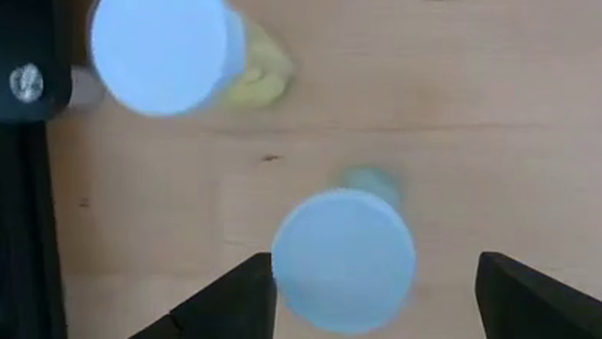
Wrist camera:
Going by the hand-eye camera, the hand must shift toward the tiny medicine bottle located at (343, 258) up.
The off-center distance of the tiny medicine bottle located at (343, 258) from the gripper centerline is 0.7 cm left.
